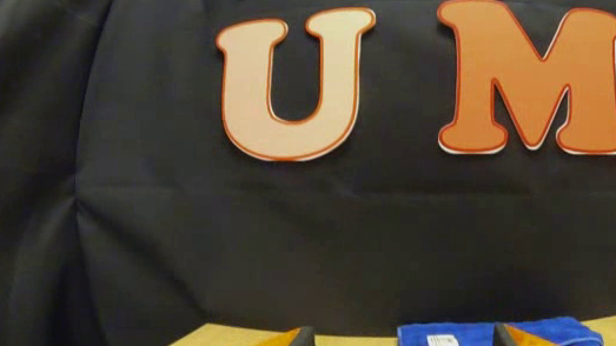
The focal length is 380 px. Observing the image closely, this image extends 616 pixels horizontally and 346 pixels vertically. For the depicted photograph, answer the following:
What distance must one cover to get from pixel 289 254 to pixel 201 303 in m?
0.244

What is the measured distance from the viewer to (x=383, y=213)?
64.6cm

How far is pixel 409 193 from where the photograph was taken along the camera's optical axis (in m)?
0.632

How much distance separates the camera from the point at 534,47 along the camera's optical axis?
1.769ft

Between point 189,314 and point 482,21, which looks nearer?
point 482,21

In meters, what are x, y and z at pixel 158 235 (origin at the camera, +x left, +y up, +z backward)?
(0.312, -0.141, -0.722)

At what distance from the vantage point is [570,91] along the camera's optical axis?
51.8cm

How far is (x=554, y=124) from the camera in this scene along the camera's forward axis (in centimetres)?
53.7

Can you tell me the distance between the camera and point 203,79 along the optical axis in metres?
0.712

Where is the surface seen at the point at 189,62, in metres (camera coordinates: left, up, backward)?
(0.253, 0.248, -0.717)

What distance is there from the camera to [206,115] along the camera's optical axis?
0.712m

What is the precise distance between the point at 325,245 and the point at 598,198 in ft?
1.659

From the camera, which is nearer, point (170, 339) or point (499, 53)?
point (499, 53)

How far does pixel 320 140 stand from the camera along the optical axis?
2.194 ft

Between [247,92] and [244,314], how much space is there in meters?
0.497

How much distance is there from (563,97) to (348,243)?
1.600 feet

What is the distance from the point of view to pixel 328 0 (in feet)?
2.135

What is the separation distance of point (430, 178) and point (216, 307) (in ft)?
1.728

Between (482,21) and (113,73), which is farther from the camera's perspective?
(113,73)

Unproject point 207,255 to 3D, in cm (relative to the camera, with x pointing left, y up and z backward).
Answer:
(20.7, -18.5, -72.7)

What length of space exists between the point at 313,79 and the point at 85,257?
2.033ft
